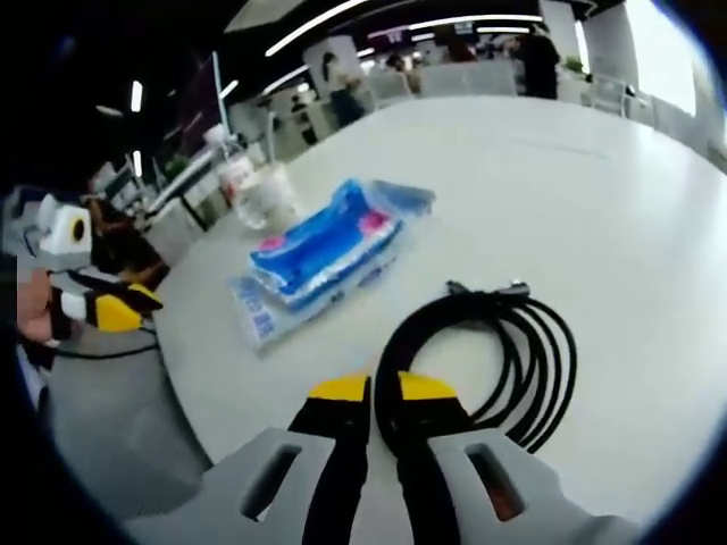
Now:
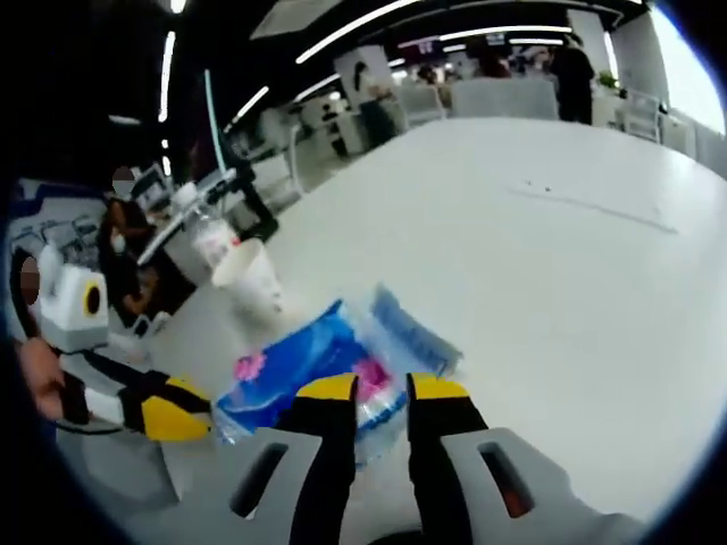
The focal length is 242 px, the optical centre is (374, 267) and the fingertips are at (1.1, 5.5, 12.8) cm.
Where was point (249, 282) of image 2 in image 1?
[271, 186]
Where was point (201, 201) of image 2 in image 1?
[226, 140]
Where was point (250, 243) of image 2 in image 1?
[268, 167]
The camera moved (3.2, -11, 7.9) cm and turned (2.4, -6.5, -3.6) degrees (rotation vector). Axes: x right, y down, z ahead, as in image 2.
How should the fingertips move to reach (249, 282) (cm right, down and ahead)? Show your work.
In image 1: (271, 186)
Lens distortion: too large to triangulate
Depth by eye ≈ 20.3 cm
Right of the camera ≈ -11.6 cm
Down from the camera ≈ 1.4 cm
Offset = (right, down, depth) − fingertips = (-11.6, 1.4, 20.3) − (1.1, 5.5, 12.8) = (-12.7, -4.1, 7.5) cm
Would the fingertips close on that exact spot? no
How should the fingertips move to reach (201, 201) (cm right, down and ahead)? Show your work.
In image 1: (226, 140)
Lens distortion: significant, but it mostly cancels in the depth
Corrected for the turn = (226, 140) rotated by (-2.4, 6.5, 3.6) degrees = (271, 152)
Parallax in x = 271 − 201 = 70 px
Pixels from centre = 271 − 374 = -103 px
Depth = (focal length × move right − pixels from centre × move ahead) ÷ parallax = (242 × 3.2 − (-103) × 7.9) ÷ 70 = (774.4 − (-813.7)) ÷ 70 = 1588.1 ÷ 70 = 22.7 cm
Right of the camera ≈ -20.6 cm
Down from the camera ≈ -7.9 cm
Offset = (right, down, depth) − fingertips = (-20.6, -7.9, 22.7) − (1.1, 5.5, 12.8) = (-21.7, -13.4, 9.9) cm
Would the fingertips close on that exact spot? no
